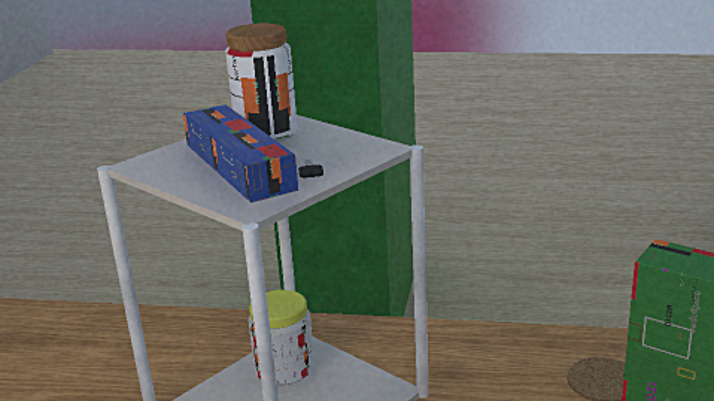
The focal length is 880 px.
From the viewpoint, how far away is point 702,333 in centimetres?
77.3

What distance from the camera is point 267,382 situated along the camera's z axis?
834 mm

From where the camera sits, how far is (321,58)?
81.28 inches

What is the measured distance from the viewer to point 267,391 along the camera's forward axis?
0.838 metres

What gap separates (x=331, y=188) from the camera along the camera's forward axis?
840 millimetres

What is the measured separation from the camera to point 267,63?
0.913 metres

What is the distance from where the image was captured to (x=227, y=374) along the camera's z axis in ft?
3.625

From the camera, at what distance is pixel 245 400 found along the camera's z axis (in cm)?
105.6
